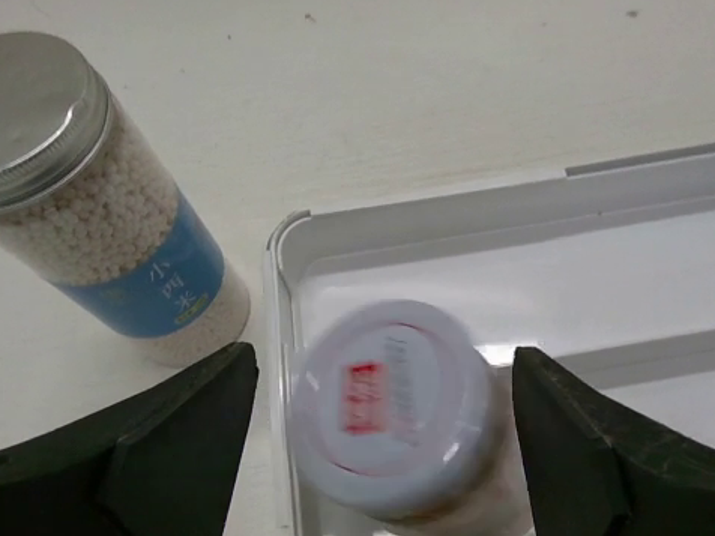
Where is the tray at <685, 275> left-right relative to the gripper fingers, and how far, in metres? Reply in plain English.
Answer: The left/right displacement of the tray relative to the tool tip is 0.142 m to the right.
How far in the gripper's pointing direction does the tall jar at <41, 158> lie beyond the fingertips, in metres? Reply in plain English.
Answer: Depth-wise, along the approach, the tall jar at <41, 158> lies in front of the fingers by 0.045 m.
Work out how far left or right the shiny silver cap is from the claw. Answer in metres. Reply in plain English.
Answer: The left/right gap between the gripper fingers and the shiny silver cap measures 0.103 m to the left.
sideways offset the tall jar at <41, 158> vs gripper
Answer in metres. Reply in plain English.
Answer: Measured left/right from the fingertips, the tall jar at <41, 158> sits 0.092 m to the left.
